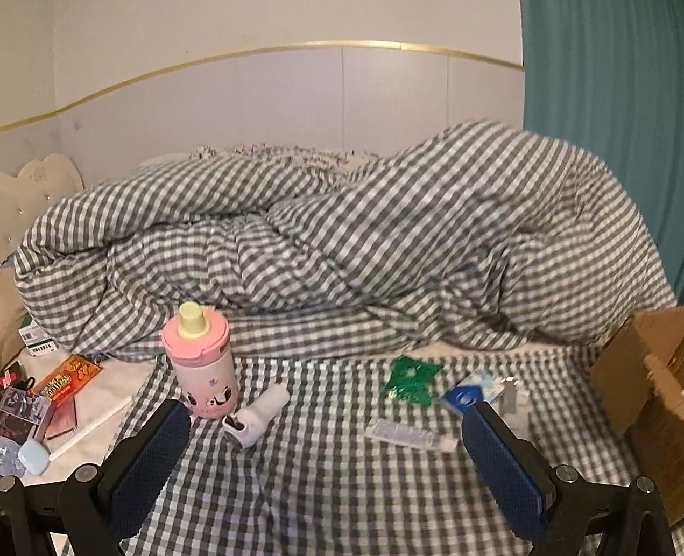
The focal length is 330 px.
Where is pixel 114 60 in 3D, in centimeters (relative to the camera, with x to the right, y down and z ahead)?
(-93.4, -96.2, 93.0)

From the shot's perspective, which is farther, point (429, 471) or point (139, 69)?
point (139, 69)

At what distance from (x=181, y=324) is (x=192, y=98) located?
1.117 metres

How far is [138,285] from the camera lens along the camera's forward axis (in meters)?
0.454

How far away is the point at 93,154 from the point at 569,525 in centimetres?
171.5

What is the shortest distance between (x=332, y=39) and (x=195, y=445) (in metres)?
1.260

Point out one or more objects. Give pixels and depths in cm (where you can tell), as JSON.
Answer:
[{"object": "pink bottle", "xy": [201, 366], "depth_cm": 34.5}, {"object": "blue tissue pack", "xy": [470, 393], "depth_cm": 39.2}, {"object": "clear tube", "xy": [411, 433]}, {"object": "bunched checked duvet", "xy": [338, 242], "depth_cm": 41.3}, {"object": "clear case", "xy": [21, 409]}, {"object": "green packet", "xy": [411, 379], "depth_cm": 43.3}]

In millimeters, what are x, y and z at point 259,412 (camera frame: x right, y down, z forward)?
(-100, 162, 371)

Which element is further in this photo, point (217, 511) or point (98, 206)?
point (98, 206)

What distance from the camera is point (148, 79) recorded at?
1.002 metres

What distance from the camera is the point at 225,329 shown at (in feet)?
1.206

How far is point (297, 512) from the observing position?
0.274 meters

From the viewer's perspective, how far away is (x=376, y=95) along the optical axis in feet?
3.571

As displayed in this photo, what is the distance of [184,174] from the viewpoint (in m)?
0.461

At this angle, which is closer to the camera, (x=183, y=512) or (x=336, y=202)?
(x=183, y=512)

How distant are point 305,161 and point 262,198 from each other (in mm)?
168

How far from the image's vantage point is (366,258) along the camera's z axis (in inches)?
16.29

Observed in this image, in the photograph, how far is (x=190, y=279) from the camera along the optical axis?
17.49 inches
